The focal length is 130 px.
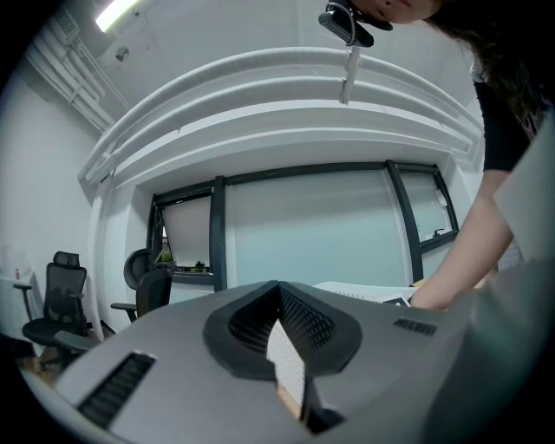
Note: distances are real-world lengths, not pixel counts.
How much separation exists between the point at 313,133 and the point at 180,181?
1287mm

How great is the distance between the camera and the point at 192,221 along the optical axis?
4.111ft

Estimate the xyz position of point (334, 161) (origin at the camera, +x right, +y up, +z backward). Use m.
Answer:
(0.518, 0.533, -1.079)

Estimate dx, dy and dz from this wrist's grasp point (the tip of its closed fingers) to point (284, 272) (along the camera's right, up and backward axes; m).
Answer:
(0.045, -0.369, -0.896)

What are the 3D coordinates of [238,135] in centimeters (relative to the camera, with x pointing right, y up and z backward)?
(-32.0, 68.9, -93.5)

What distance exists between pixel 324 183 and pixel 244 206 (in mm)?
759

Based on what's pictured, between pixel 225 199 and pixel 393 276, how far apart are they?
1686mm

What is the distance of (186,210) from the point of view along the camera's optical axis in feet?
4.10

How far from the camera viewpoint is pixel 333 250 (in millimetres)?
1005

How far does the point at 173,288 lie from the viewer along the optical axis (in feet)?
3.33

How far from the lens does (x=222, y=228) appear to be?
1048mm

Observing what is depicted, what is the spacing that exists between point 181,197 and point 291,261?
1.24 m

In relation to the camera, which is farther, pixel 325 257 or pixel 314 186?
pixel 314 186

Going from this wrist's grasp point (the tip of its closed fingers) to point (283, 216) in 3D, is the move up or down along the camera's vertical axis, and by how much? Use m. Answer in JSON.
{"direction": "up", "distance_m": 0.086}

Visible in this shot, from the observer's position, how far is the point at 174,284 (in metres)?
1.02

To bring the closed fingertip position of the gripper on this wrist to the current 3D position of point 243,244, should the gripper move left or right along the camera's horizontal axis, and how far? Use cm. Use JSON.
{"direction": "left", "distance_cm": 29.9}

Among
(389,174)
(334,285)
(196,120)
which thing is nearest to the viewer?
(334,285)

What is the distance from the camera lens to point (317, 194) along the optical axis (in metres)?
1.12

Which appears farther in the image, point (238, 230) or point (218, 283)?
point (238, 230)

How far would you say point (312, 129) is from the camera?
2.875ft

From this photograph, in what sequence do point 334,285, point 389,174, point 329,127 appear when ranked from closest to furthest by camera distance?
point 334,285 → point 329,127 → point 389,174

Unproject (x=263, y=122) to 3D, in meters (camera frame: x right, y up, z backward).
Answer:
(-0.109, 0.750, -0.867)

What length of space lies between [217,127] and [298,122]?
2.095ft

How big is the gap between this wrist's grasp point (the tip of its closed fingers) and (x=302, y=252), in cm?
96.0

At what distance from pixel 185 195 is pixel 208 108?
85.1cm

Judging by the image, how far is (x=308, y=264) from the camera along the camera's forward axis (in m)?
1.00

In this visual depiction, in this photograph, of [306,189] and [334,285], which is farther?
[306,189]
